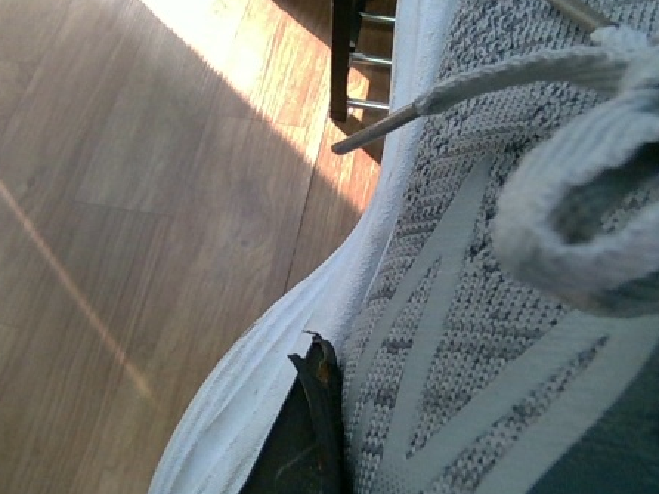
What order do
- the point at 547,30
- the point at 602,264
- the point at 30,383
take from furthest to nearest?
1. the point at 30,383
2. the point at 547,30
3. the point at 602,264

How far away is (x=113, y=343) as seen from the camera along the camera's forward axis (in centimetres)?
55.1

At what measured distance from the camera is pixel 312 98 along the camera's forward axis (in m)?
0.663

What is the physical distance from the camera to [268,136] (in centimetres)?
64.4

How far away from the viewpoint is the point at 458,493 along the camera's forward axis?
0.211 ft

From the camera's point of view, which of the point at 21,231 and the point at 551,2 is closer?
the point at 551,2

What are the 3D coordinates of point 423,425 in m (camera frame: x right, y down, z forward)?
(0.011, 0.021, 0.072)

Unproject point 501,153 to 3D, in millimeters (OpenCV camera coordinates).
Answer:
(23, -13, 81)

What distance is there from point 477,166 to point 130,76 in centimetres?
67.5

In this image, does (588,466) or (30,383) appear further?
(30,383)

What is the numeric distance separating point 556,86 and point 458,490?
2.02 inches

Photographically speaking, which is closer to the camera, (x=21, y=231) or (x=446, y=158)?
(x=446, y=158)

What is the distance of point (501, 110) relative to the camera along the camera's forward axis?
83 mm

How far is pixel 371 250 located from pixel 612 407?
4.6cm

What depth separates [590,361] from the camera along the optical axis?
0.071m

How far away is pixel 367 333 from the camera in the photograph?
0.087 meters

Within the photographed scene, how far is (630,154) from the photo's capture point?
2.61 inches

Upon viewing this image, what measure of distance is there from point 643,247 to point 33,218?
644 mm

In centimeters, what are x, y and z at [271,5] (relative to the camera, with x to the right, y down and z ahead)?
(-7.3, -30.0, 72.1)

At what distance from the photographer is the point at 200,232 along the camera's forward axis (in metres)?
0.597

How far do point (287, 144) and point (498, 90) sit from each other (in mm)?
568

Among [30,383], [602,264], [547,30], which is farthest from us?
[30,383]

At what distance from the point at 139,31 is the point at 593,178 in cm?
73.9
